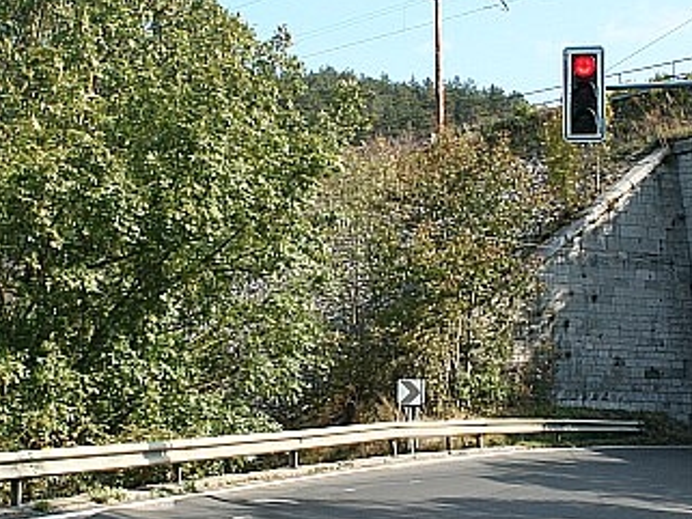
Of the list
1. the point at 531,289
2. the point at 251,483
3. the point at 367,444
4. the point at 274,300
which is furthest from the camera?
the point at 531,289

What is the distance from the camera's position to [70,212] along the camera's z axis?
20.2 m

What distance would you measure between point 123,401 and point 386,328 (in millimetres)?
12179

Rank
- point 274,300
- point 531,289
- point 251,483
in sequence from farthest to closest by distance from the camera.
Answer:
point 531,289
point 274,300
point 251,483

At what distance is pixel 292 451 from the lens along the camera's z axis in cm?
2198

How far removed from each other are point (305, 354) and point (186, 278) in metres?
3.31

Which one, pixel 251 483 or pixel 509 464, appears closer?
pixel 251 483

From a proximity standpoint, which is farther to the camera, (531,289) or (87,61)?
(531,289)

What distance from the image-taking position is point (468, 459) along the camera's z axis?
2508cm

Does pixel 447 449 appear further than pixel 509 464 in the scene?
Yes

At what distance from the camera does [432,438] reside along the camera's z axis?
2796 centimetres

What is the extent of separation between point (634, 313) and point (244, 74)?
1691 cm

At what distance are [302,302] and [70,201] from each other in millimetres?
5052

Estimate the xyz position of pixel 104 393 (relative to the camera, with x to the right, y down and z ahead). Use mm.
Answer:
(-3702, 2056, 21051)

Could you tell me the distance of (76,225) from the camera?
800 inches

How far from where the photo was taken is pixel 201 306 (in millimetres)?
22190

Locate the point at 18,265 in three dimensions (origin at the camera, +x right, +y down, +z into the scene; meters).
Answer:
(-5.05, 0.09, 21.18)

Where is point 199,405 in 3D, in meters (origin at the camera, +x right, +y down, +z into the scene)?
(-2.31, 2.32, 21.53)

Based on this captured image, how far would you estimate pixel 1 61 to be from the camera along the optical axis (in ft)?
82.6

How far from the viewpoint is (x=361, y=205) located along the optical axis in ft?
108

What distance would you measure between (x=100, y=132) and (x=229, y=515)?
27.3ft

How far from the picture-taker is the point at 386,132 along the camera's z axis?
4468 cm

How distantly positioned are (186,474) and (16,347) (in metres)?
3.29
